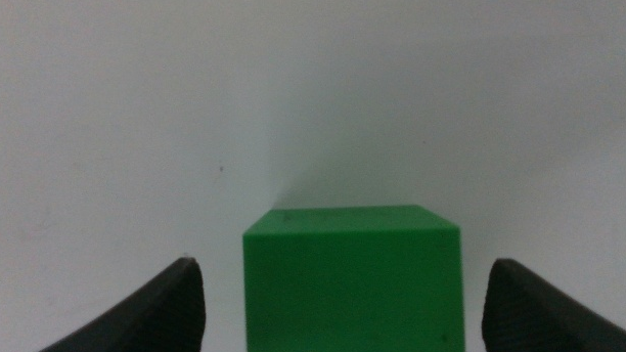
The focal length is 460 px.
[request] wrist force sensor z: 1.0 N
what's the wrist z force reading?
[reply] 1.0 N
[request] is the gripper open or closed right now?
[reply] The gripper is open, with its two fingers apart.
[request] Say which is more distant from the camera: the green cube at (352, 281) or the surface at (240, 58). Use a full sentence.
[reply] Between the green cube at (352, 281) and the surface at (240, 58), the more distant from the lens is the surface at (240, 58).
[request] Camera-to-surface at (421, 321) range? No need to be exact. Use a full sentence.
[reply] The camera is separated from the surface at (421, 321) by 0.10 m.
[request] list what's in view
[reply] A green block, a pale grey surface, and two dark gripper fingers.
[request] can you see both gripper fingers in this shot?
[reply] Yes, both dark fingers are partly visible near the bottom.
